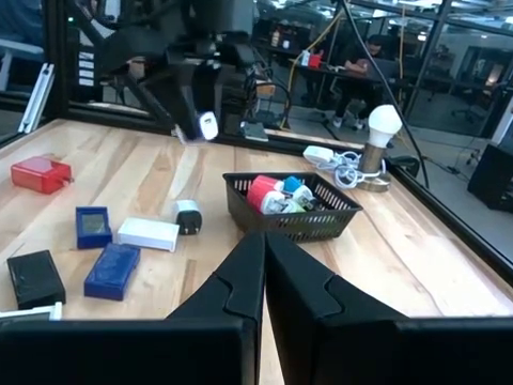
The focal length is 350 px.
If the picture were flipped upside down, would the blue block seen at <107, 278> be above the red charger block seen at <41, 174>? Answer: Yes.
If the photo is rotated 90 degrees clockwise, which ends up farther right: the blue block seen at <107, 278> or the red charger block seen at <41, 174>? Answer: The red charger block.
